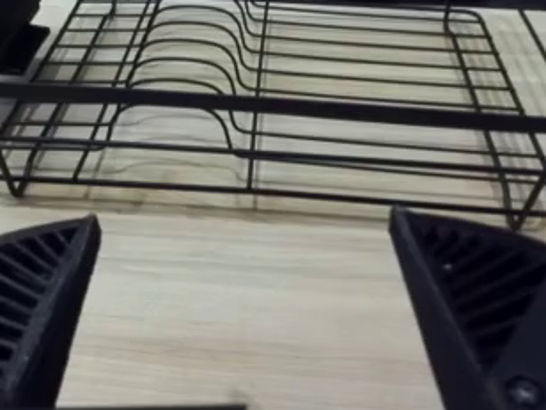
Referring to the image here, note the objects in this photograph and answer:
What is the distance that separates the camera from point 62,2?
24.15 inches

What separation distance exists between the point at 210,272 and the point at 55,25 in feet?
1.081

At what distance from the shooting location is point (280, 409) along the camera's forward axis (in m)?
0.316

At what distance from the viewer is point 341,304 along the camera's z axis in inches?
14.31

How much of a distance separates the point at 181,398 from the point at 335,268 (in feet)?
0.385

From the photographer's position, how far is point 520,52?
0.573m

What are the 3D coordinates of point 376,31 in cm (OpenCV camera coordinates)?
(9.4, -16.0, 59.1)

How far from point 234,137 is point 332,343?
0.596 feet

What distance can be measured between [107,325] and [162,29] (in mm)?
326

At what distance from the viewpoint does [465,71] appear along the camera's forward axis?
544 millimetres

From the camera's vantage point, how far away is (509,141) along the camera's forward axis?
1.567 feet

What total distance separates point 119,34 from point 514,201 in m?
0.359

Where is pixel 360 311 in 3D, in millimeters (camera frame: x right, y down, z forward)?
(47, 57, 360)

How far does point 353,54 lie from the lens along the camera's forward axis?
558mm

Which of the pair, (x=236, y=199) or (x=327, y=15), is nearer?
(x=236, y=199)

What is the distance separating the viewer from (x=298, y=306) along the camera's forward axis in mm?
361

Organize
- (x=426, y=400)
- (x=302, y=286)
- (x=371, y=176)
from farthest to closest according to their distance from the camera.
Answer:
(x=371, y=176) → (x=302, y=286) → (x=426, y=400)

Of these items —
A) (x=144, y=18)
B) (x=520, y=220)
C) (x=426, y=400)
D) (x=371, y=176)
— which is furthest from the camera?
(x=144, y=18)

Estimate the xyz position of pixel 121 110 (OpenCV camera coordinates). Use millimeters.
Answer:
(-115, -71, 482)

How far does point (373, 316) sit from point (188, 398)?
0.108 m

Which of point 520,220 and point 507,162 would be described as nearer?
point 520,220

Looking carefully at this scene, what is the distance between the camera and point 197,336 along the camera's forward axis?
34.3 centimetres
